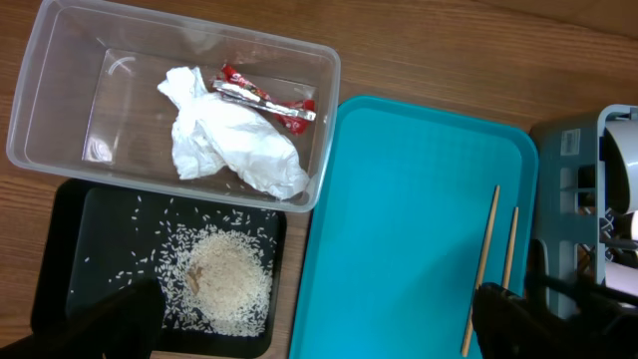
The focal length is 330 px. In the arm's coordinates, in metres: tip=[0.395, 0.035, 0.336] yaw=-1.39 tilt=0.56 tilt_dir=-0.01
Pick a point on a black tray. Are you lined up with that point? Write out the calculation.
Black tray: pixel (94, 232)
Spot straight below the gripper: (289, 228)
Offset right in the picture ≈ -0.246 m
Offset up in the picture ≈ -0.007 m
Picture right, in the arm's axes = (cos(yaw), sin(yaw)) = (cos(-1.39), sin(-1.39)) = (0.180, -0.984)
Picture up, in the arm's axes = (-sin(yaw), cos(yaw)) = (0.984, 0.180)
Move = offset right × picture right + offset up × picture up = -0.246 × (0.180, -0.984) + (-0.007) × (0.984, 0.180) = (-0.051, 0.241) m
Goal = tip + move = (0.395, 0.035) + (-0.051, 0.241) = (0.344, 0.276) m
Distance to move = √((-0.051)² + 0.241²) = 0.246 m
Lined up (within 0.02 m)? 0.246 ≥ 0.02, so no
